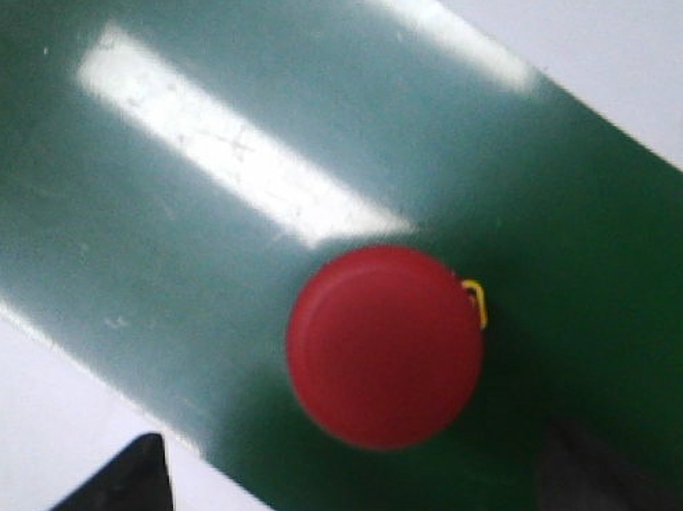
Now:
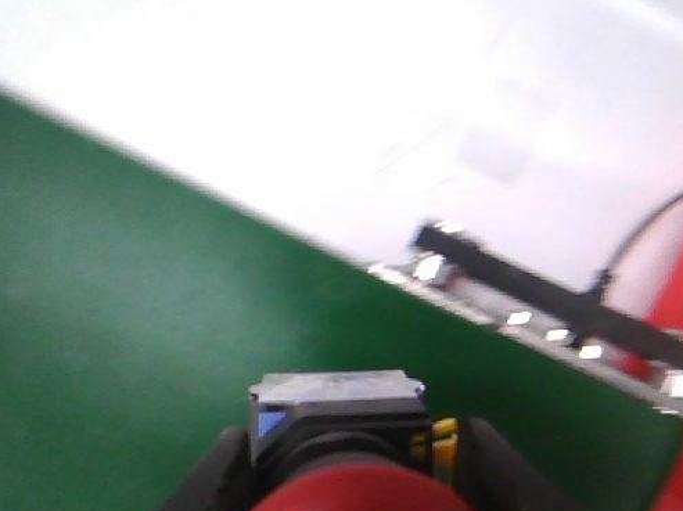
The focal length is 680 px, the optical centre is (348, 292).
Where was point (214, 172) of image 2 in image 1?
hidden
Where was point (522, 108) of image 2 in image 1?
out of view
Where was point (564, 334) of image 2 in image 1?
out of view
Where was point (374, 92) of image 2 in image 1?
out of view
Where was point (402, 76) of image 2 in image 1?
out of view
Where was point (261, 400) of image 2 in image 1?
moved
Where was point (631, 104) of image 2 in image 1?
out of view
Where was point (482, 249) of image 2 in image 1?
out of view
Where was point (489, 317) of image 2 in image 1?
out of view
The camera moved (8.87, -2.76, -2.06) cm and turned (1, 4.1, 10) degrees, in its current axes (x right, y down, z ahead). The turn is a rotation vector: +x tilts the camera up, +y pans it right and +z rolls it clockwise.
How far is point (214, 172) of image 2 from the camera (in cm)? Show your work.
Same point in image 1: hidden, so can't triangulate
Depth by eye: about 29.2 cm
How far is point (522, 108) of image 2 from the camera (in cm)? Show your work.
Same point in image 1: out of view, so can't triangulate
Depth by eye: about 29.6 cm
